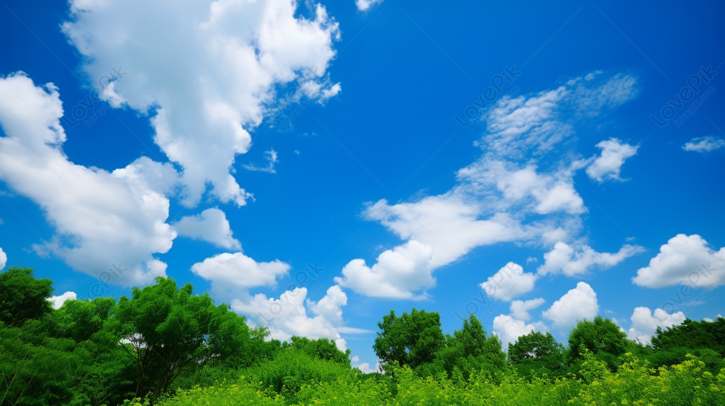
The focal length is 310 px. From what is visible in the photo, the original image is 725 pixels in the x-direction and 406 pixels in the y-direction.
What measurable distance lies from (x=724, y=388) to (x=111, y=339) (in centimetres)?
3347

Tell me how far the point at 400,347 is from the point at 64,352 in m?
32.4

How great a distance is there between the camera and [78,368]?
18.6m

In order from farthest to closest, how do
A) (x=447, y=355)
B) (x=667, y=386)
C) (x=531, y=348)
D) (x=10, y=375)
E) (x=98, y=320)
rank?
(x=531, y=348)
(x=447, y=355)
(x=98, y=320)
(x=10, y=375)
(x=667, y=386)

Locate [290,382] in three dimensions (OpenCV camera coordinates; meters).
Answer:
(-4.43, 11.02, 19.08)

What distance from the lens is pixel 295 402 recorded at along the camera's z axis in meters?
15.3

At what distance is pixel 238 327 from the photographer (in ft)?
79.5

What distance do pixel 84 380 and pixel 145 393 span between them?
4842 mm

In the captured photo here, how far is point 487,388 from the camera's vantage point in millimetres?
12633

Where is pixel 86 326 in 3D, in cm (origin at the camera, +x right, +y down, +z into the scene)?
(-2276, 1020, 2558)

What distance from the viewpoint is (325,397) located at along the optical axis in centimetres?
1210

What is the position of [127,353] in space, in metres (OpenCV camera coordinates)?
(-19.60, 12.58, 25.88)

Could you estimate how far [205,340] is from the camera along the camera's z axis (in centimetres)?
2258

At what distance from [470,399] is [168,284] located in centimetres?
2275

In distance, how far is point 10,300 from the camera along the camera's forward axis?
63.9 feet

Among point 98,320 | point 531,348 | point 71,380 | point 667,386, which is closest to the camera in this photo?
point 667,386

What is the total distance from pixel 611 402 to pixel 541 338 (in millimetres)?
44000

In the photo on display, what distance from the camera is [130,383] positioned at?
2466 centimetres

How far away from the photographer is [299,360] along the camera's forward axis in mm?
22156

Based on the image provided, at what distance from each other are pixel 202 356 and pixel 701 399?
1030 inches

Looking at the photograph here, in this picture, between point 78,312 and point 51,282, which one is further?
point 78,312

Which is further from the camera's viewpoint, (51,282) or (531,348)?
(531,348)

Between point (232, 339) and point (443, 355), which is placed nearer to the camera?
point (232, 339)
